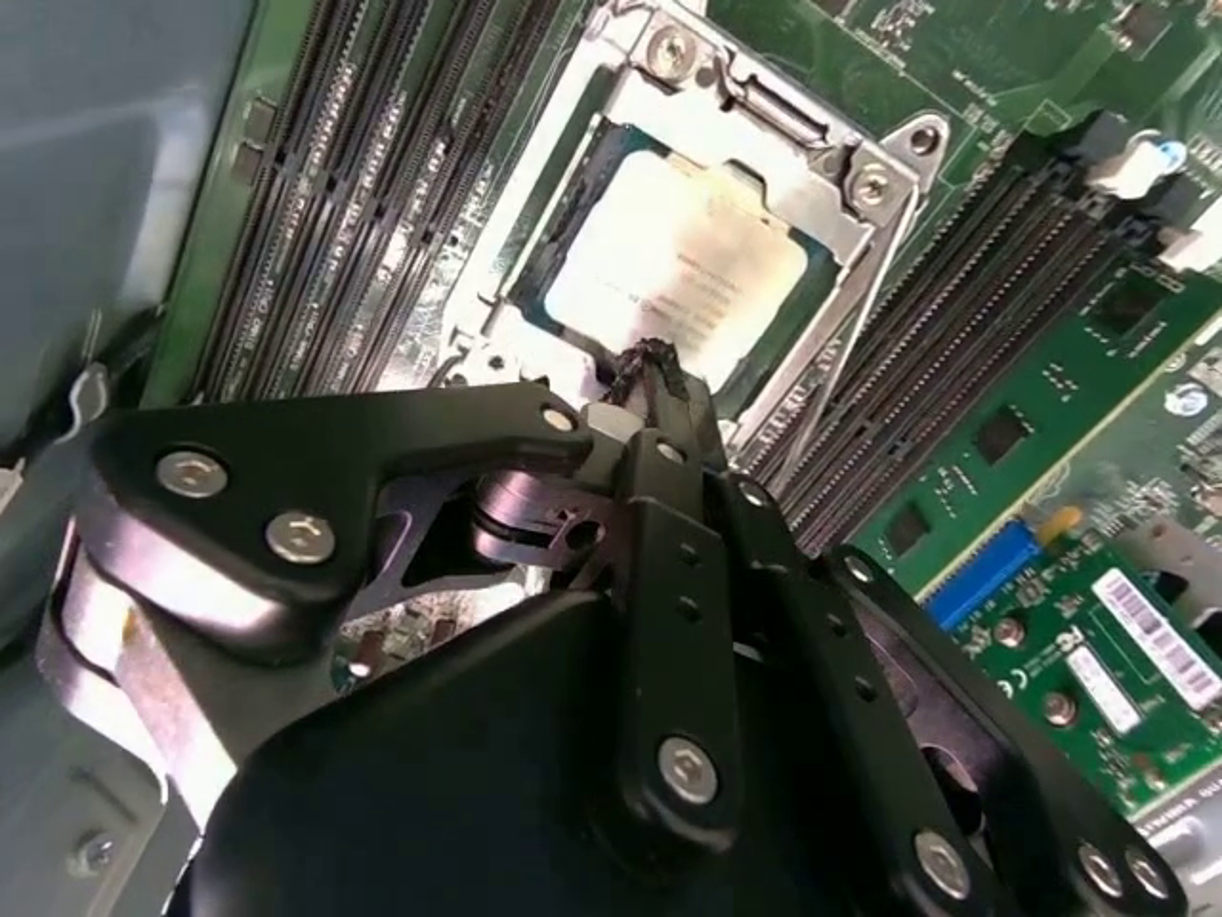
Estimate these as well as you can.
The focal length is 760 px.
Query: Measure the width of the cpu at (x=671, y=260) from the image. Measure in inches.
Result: It's about 1.7 in across.
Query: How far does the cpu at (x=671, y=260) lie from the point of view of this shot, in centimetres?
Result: The cpu at (x=671, y=260) sits about 15.1 cm away.
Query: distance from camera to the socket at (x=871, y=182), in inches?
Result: The socket at (x=871, y=182) sits about 5.8 in away.
